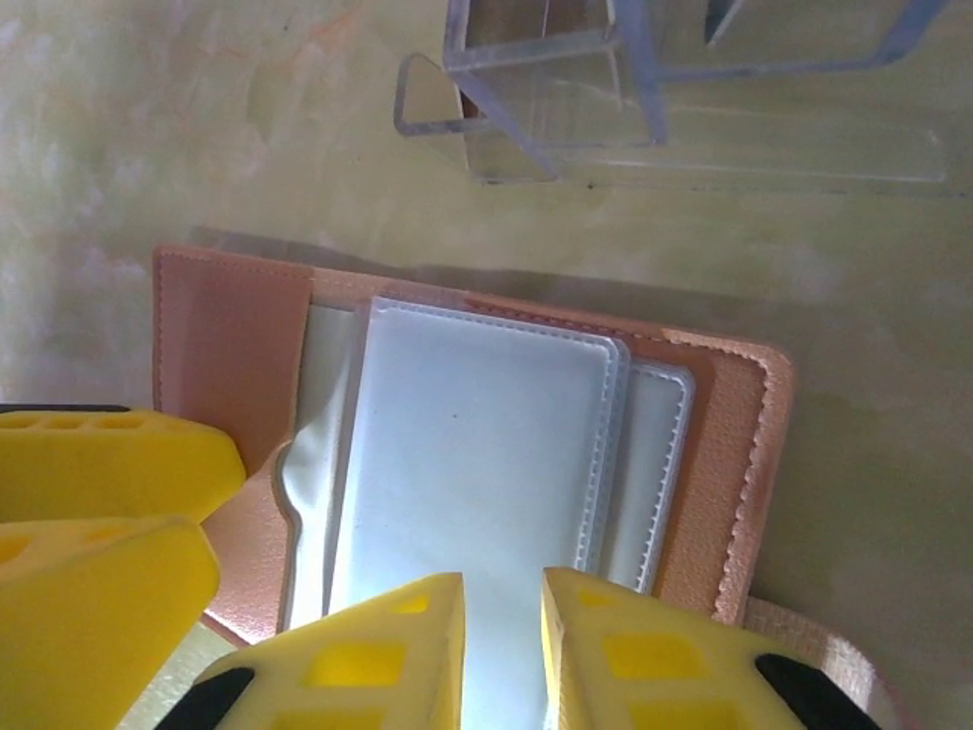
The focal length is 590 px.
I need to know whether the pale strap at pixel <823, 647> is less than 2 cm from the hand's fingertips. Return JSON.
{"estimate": false}
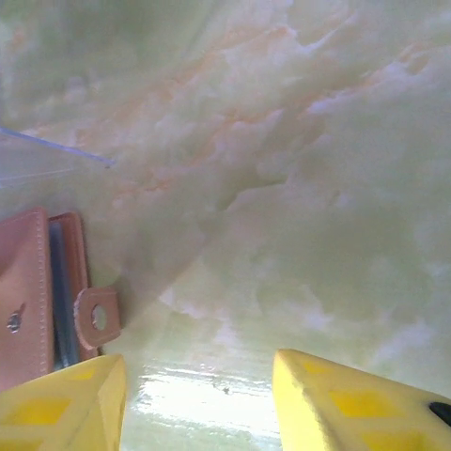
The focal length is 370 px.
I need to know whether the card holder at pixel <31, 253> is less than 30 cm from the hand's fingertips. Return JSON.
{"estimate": true}
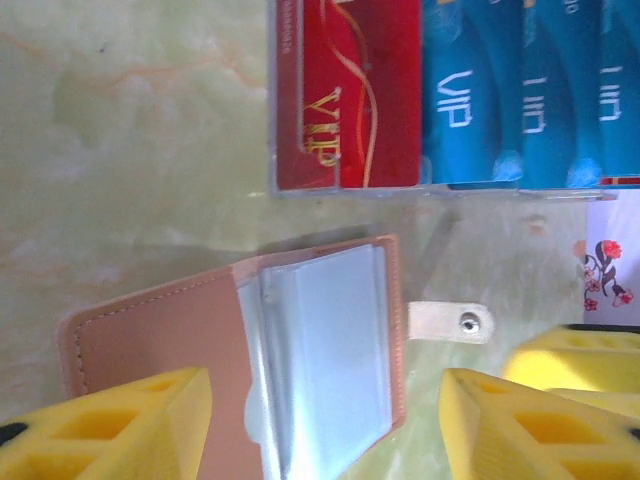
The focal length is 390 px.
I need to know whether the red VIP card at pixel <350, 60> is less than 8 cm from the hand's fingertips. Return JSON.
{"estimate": false}
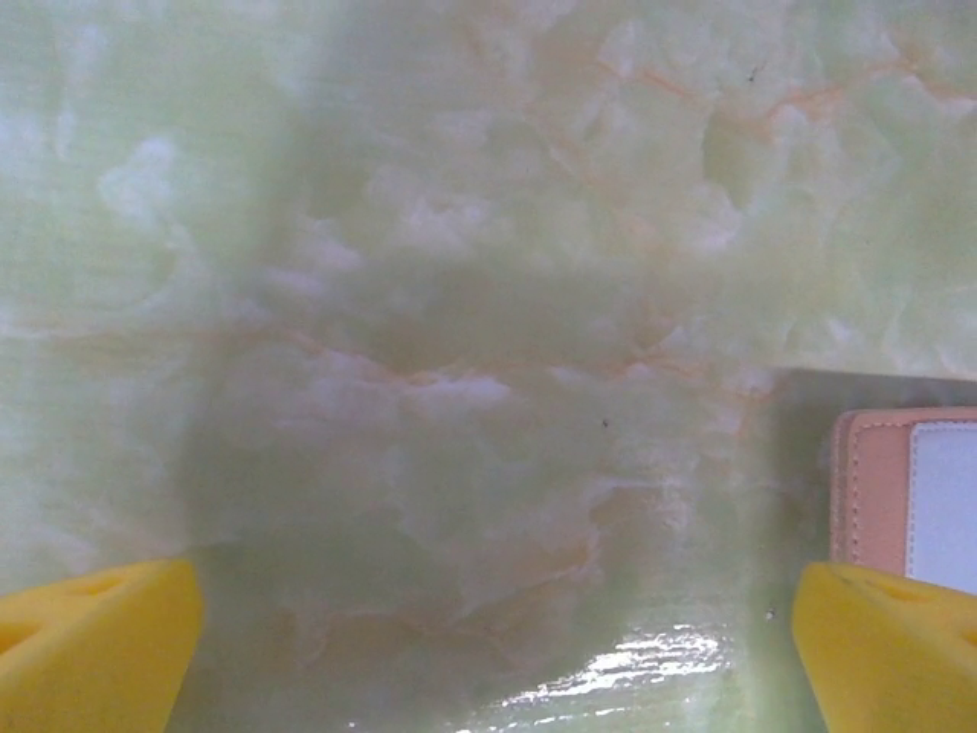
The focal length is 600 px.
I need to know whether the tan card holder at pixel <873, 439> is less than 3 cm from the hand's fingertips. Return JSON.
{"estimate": false}
